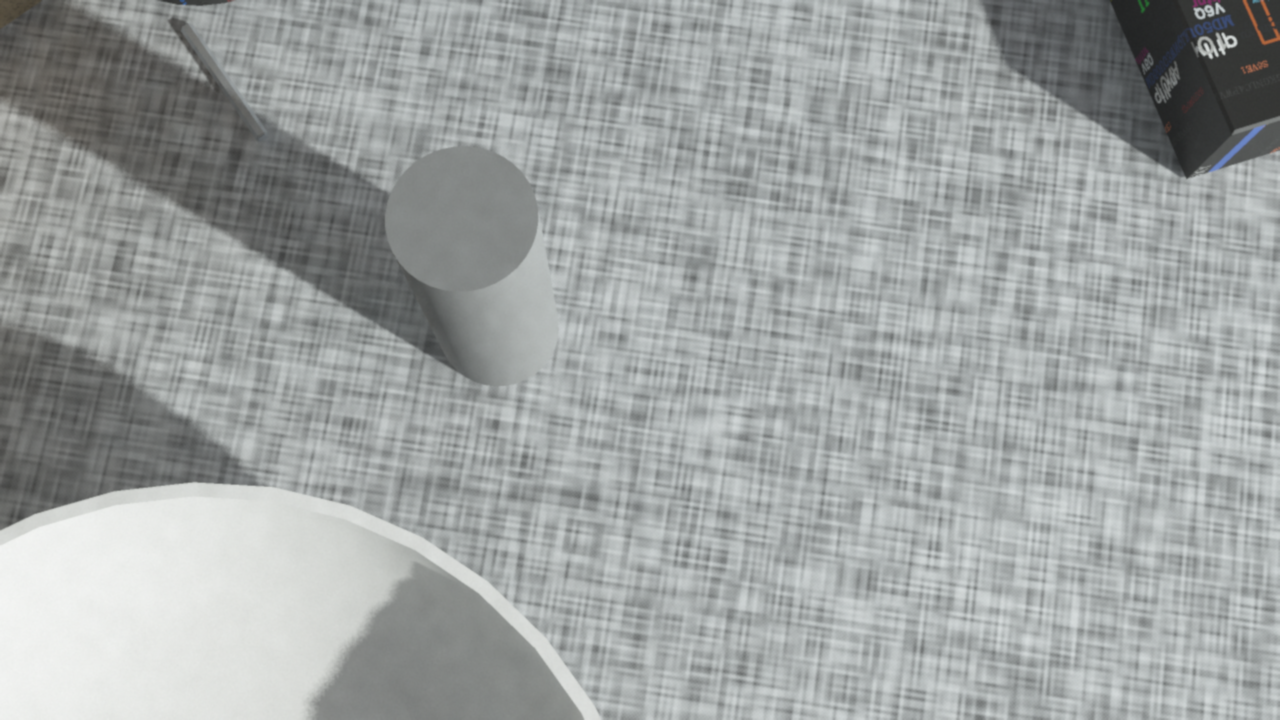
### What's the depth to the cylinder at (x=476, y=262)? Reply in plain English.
From where the picture was taken, the cylinder at (x=476, y=262) is about 296 millimetres away.

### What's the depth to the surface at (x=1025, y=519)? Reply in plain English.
From where the picture was taken, the surface at (x=1025, y=519) is about 372 millimetres away.

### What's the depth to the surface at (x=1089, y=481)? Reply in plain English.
From where the picture was taken, the surface at (x=1089, y=481) is about 374 millimetres away.

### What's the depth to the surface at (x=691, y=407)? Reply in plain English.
From where the picture was taken, the surface at (x=691, y=407) is about 378 millimetres away.

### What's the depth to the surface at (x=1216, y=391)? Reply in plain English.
From where the picture was taken, the surface at (x=1216, y=391) is about 379 millimetres away.

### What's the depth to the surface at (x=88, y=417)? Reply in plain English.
From where the picture was taken, the surface at (x=88, y=417) is about 376 millimetres away.

